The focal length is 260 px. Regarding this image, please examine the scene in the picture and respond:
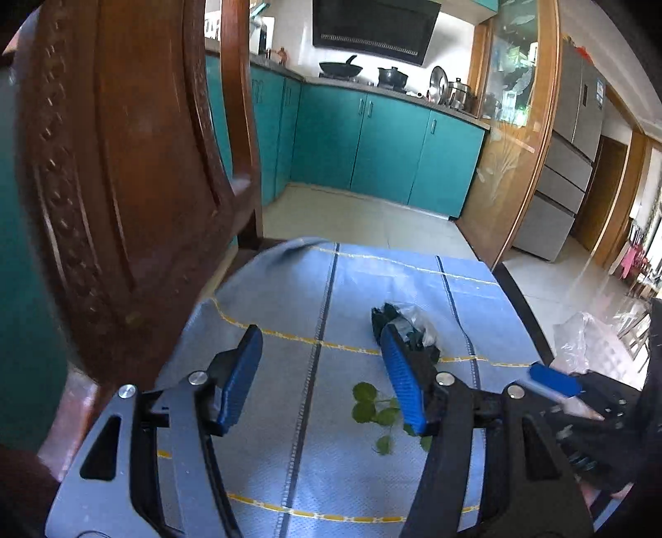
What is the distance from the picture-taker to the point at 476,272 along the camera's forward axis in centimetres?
38.0

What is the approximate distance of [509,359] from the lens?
0.238 metres

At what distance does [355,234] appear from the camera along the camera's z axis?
1.342m

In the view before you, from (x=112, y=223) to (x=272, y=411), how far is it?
0.172 meters

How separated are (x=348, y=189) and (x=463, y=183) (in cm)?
85.4

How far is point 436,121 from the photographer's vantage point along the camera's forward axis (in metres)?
1.367

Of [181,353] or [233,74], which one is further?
[233,74]

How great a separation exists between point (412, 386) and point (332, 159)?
5.656ft

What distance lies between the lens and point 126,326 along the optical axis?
0.098m

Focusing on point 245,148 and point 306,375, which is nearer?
point 306,375

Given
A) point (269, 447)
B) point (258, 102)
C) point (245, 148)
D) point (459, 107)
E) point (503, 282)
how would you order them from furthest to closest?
point (459, 107) > point (503, 282) > point (258, 102) > point (245, 148) > point (269, 447)

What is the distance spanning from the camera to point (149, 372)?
0.110 m

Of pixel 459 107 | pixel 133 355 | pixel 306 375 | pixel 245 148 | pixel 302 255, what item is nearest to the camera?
pixel 133 355

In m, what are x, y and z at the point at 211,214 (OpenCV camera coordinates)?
(-0.105, -0.048, 0.202)

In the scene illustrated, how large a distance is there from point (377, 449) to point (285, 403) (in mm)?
83

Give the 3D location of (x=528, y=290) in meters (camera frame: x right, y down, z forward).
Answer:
(1.225, 0.138, 1.220)

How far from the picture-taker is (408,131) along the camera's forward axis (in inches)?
56.69

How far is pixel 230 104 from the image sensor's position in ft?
0.776

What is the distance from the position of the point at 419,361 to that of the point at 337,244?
31.1 cm

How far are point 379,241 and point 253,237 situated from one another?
1062 millimetres

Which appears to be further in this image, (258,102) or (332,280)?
(258,102)

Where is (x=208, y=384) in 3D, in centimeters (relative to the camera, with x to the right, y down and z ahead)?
(-3.9, 3.7, 6.9)

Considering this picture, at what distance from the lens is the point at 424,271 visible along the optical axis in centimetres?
35.8
